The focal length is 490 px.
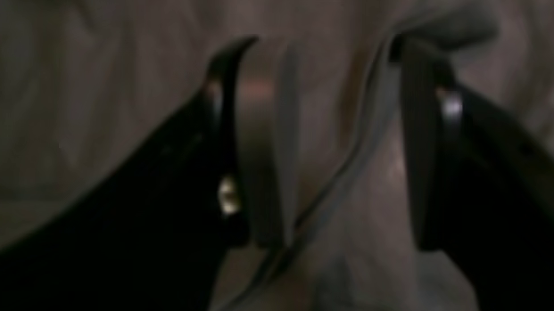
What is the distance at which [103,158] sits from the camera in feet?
0.79

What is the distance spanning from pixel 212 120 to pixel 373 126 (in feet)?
0.37

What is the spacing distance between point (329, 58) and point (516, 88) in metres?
0.07

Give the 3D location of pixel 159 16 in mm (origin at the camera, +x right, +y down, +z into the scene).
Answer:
(-56, -68, 240)

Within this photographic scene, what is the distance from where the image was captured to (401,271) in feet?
0.58

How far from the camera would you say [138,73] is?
239 millimetres

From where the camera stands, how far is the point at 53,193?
0.25m

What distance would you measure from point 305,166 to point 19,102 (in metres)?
0.16

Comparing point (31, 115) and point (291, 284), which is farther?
point (31, 115)

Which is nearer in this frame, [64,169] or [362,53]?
[362,53]

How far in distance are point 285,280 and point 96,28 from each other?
0.16 metres

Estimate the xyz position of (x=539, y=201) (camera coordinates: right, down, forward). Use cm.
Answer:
(3.5, 0.6, 6.3)

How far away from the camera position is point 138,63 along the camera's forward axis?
0.24 m

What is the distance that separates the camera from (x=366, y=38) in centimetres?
19.5

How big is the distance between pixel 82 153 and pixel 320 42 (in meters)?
0.12

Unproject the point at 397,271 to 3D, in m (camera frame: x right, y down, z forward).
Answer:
(0.044, 0.041, 0.177)

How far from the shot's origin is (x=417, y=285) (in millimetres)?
174

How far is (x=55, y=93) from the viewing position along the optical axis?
25.9 cm

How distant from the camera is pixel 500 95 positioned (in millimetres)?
171

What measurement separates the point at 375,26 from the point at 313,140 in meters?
0.05
